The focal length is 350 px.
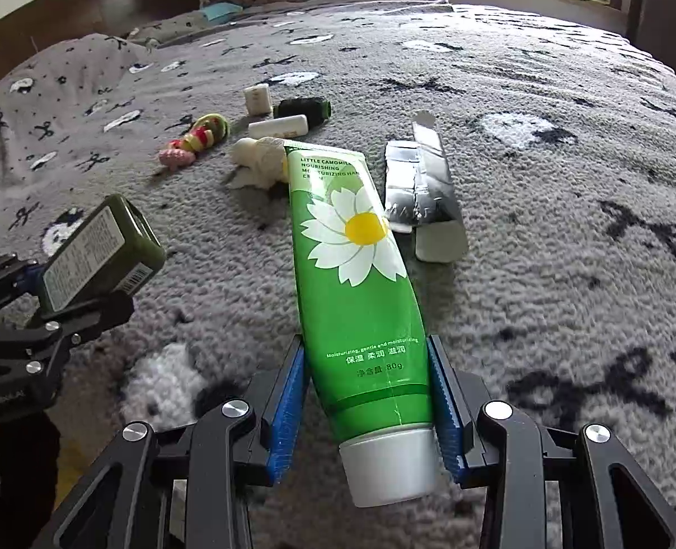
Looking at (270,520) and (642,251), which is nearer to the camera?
(270,520)

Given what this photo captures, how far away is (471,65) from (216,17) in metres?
1.236

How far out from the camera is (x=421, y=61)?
0.398 m

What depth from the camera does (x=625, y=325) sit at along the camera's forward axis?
12.9 cm

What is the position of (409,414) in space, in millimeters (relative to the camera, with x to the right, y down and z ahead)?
(19, 39, 90)

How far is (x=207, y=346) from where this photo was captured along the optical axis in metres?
0.162

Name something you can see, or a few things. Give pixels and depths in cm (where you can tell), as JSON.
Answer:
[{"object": "bright green hand-cream tube", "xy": [358, 257], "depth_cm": 13.0}, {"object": "silver-black wrapper", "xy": [420, 173]}]

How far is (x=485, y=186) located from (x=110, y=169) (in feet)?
1.308

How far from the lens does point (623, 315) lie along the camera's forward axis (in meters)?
0.133

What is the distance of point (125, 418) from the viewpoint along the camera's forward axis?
0.147 meters

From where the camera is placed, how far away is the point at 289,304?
17.3 cm

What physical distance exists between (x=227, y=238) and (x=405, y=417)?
0.169 m

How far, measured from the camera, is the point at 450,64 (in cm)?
38.3

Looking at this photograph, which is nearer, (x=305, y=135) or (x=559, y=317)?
(x=559, y=317)

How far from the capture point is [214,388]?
147mm

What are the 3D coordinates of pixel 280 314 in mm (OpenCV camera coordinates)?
(-29, 20, 170)

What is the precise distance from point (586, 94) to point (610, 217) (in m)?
0.268

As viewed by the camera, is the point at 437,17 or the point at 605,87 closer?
the point at 605,87
